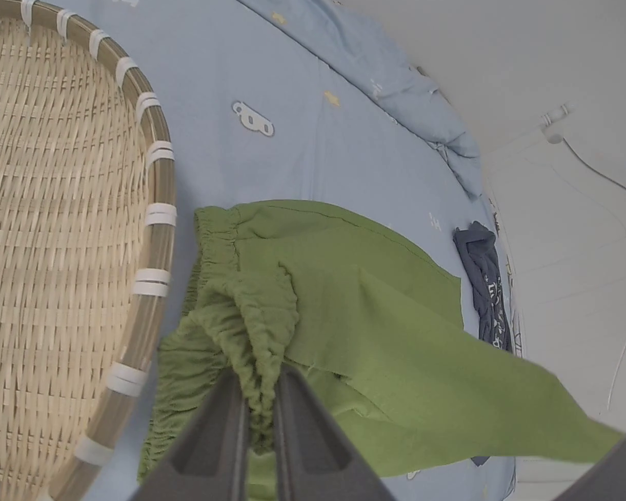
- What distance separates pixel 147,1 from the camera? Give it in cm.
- About 19.5 cm.
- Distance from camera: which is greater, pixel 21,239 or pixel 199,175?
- Pixel 199,175.
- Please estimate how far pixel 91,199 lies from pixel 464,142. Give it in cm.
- About 93.8 cm.
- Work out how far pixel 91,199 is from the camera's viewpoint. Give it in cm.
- About 11.6 cm.
